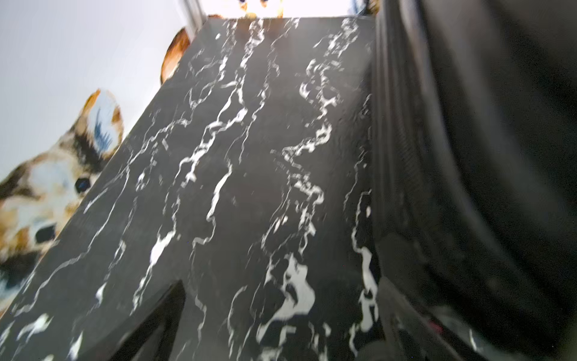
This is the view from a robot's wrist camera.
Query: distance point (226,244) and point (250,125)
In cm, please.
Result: ~13.2cm
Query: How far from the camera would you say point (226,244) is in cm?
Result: ~17.6cm
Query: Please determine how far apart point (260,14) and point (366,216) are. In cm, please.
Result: ~43.2cm
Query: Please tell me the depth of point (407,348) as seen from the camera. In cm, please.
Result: ~7.9cm
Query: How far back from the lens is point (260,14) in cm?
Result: ~41.3cm
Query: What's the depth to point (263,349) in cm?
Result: ~13.8cm
